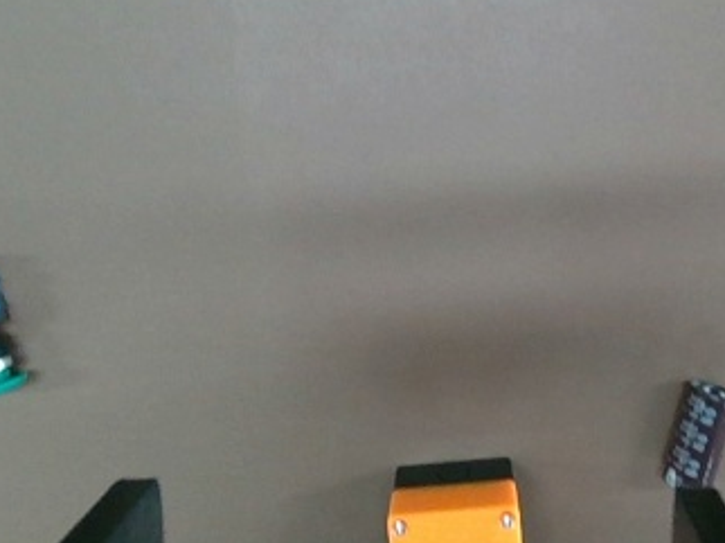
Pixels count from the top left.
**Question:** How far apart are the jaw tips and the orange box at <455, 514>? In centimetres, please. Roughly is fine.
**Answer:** ~33 centimetres

